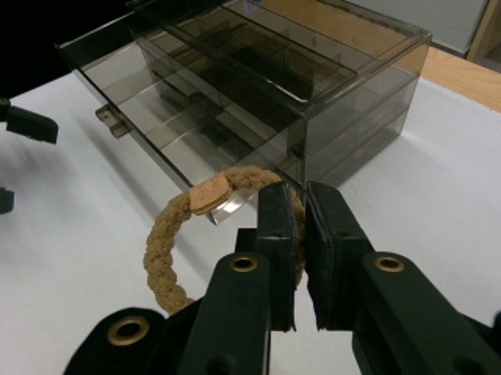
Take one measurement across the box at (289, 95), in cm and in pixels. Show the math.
Real span ≈ 24.7 cm
Edges: (96, 95), (412, 95)
Apparent span = 412 - 96 = 316 px
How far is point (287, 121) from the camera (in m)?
0.21
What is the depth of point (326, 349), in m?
0.22
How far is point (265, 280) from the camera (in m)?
0.07
